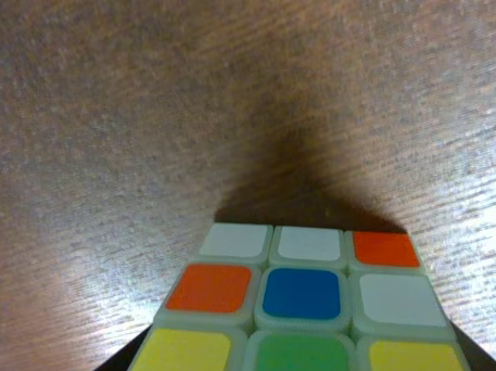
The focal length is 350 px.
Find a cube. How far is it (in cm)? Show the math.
Position in the image: (303, 302)
Edge pixels: (258, 296), (349, 301)
Apparent size = sqrt((349 - 258)^2 + (301 - 296)^2) = 91 px
Actual size: about 1.8 cm
Depth = focal length * actual size / apparent size = 350 * 1.8 / 91 = 6.9 cm
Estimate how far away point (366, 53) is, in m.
0.08
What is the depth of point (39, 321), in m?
0.13
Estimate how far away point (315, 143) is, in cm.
8.8
